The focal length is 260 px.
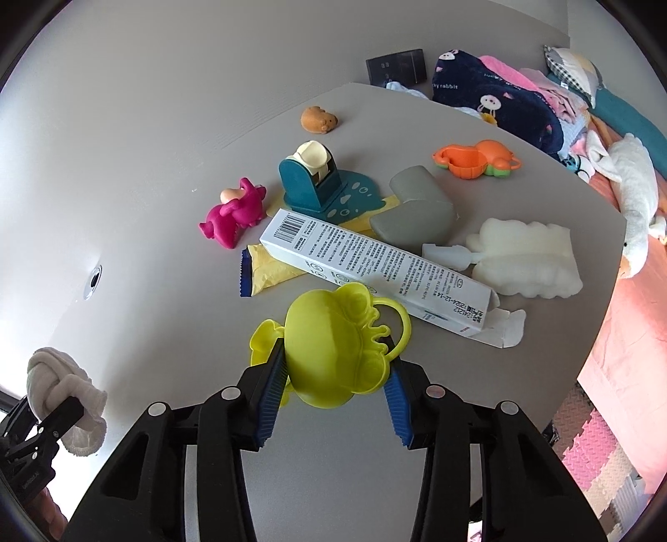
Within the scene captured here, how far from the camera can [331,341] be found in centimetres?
9.8

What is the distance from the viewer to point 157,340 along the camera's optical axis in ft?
0.630

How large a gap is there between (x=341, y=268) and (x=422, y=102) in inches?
12.29

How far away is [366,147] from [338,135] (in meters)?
0.051

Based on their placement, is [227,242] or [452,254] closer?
[452,254]

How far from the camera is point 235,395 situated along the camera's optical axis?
73 millimetres

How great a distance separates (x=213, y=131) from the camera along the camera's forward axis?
31.7cm

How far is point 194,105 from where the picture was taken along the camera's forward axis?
26.9 centimetres

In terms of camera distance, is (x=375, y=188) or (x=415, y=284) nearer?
(x=415, y=284)

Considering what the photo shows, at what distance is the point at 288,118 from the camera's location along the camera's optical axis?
340 millimetres

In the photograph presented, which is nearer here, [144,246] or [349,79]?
[144,246]

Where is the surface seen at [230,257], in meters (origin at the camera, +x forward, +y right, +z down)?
(0.215, -0.091, -0.020)

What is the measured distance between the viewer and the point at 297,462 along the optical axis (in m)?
0.124

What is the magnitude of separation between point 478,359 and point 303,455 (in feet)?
0.390

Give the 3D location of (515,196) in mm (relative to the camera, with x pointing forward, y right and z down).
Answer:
(175, 160, -74)

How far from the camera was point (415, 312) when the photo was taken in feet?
0.448

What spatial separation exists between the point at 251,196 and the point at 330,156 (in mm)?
76

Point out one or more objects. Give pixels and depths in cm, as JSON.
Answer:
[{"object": "yellow wrapper", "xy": [267, 270], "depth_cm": 17.8}, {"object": "white sponge brush", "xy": [525, 258], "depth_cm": 12.3}, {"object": "orange toy", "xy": [475, 160], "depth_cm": 18.2}, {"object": "small brown toy", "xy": [318, 118], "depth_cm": 26.6}, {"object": "teal tape dispenser", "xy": [308, 182], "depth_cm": 19.0}, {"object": "yellow-green frog toy", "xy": [333, 346], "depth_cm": 9.8}]
